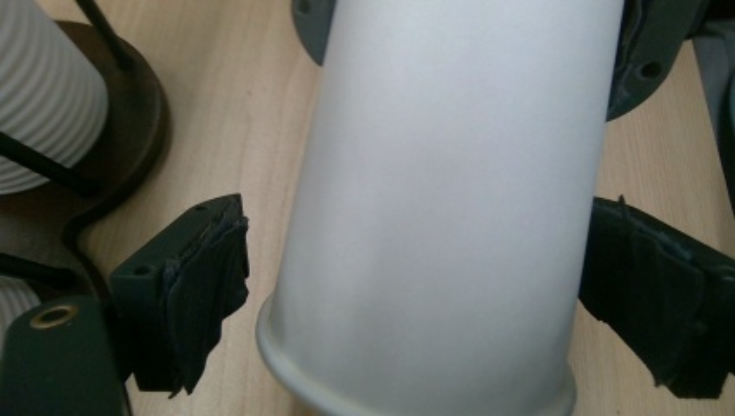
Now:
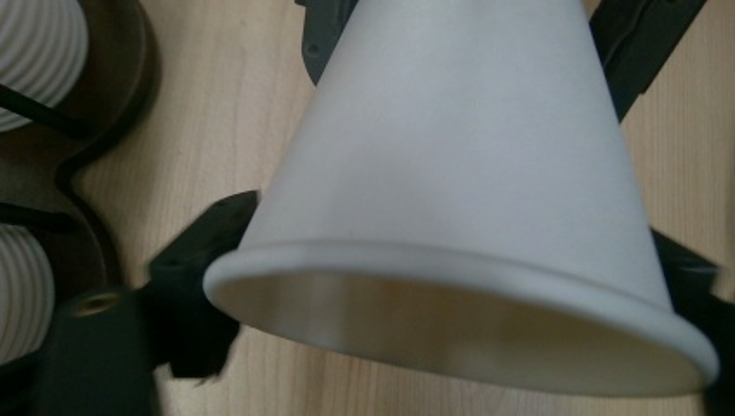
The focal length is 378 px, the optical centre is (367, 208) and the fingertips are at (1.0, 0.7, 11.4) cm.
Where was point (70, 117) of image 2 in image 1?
[84, 177]
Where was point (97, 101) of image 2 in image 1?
[110, 162]
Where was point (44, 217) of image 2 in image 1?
[46, 271]
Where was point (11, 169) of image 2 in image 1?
[22, 227]
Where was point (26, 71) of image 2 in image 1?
[51, 135]
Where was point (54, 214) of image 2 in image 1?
[58, 269]
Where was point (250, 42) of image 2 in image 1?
[255, 109]
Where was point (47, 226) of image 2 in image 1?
[49, 281]
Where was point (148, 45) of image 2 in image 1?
[161, 113]
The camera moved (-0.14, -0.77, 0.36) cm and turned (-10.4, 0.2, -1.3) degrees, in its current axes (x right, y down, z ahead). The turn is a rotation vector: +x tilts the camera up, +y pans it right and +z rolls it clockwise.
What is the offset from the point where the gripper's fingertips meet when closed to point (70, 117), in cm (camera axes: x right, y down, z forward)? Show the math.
In image 1: (84, 177)
Lens distortion: small, but the point shifts too little to triangulate reliably
Depth by eye ≈ 14.4 cm
Right of the camera ≈ -11.5 cm
Down from the camera ≈ -3.5 cm
From the fingertips = (right, down, depth) - fingertips = (-11.5, -3.5, 14.4) - (1.0, 0.7, 11.4) = (-12.5, -4.2, 3.0) cm
Between the fingers? no
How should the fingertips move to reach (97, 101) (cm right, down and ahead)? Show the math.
In image 1: (110, 162)
Lens distortion: small
With the camera's turn undone = (110, 162) rotated by (10.4, -0.2, 1.3) degrees = (99, 84)
Shift in y = 84 - 101 = -17 px
Pixels from centre = 84 - 208 = -124 px
Depth = (focal length * move down - pixels from centre * move ahead) / shift = (378 * (-0.77) - (-124) * 0.36) / (-17) = (-291.06 - (-44.64)) / (-17) = -246.42 / (-17) = 14.5 cm
Right of the camera ≈ -10.5 cm
Down from the camera ≈ -4.2 cm
From the fingertips = (right, down, depth) - fingertips = (-10.5, -4.2, 14.5) - (1.0, 0.7, 11.4) = (-11.5, -4.9, 3.1) cm
Between the fingers? no
